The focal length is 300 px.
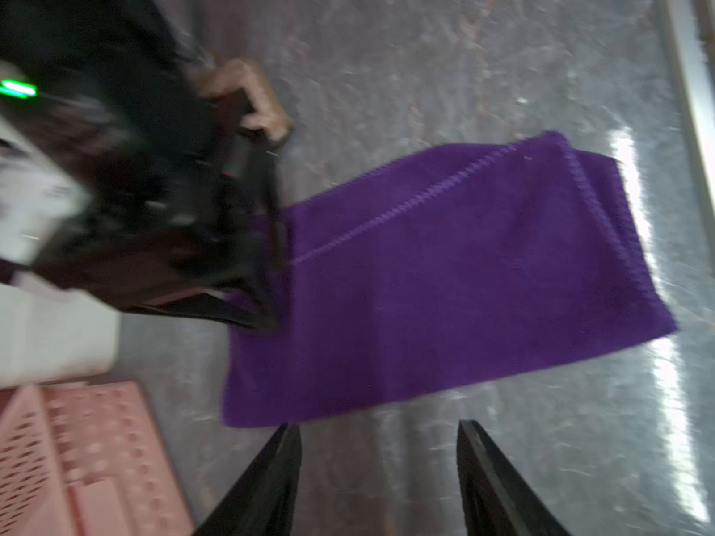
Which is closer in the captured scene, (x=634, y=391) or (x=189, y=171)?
(x=189, y=171)

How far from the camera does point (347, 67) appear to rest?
0.264 meters

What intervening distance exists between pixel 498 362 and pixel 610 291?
72 millimetres

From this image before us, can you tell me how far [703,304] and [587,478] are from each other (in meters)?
0.104

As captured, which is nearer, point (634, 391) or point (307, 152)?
point (634, 391)

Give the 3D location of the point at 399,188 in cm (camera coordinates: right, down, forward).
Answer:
(3.2, -5.6, 22.3)

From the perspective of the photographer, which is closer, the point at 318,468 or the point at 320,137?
the point at 318,468

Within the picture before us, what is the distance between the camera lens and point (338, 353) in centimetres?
22.9

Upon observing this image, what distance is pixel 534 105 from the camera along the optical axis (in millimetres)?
189

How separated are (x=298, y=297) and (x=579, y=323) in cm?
19.6

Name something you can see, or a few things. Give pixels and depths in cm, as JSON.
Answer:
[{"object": "cloth", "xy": [440, 287], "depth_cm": 19.9}]

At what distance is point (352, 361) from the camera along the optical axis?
0.731ft

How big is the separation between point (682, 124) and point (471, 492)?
212mm

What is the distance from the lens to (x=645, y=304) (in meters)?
0.150

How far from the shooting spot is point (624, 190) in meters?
0.161

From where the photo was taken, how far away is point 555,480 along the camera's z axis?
0.522 ft

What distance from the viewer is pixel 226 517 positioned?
63 millimetres

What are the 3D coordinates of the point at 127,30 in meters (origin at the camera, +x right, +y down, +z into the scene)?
(-0.070, -0.068, 0.097)
